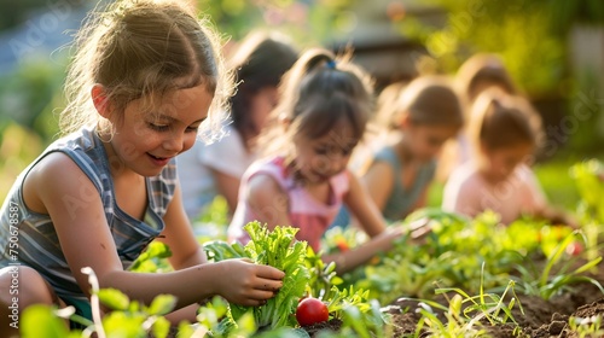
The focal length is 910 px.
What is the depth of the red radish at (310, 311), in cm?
228.3
